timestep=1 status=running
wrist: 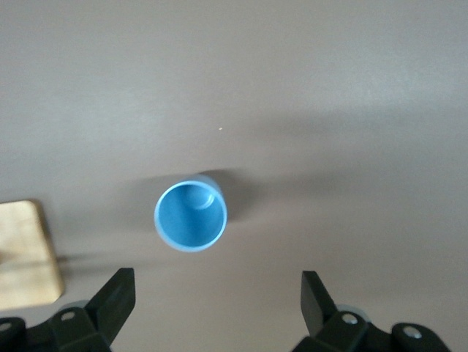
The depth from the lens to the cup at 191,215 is 15.6 inches.
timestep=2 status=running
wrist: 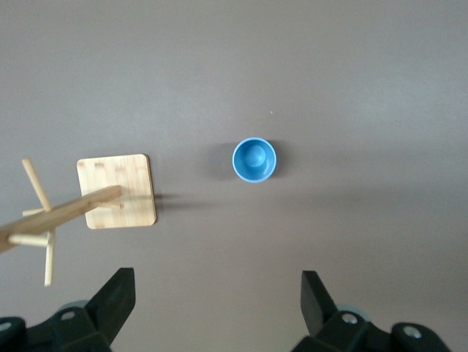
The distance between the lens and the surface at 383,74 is 22.3 inches.
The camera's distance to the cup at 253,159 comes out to 23.8 inches.
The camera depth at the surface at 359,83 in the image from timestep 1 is 15.3 inches.
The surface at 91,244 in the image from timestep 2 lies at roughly 26.1 inches from the camera.
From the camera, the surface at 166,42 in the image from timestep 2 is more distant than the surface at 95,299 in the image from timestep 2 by 18.2 inches.
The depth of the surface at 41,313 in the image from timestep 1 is 17.3 inches.
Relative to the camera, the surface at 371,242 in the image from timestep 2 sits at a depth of 24.6 inches.
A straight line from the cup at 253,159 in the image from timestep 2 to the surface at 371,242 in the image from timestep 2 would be 12.5 inches long.
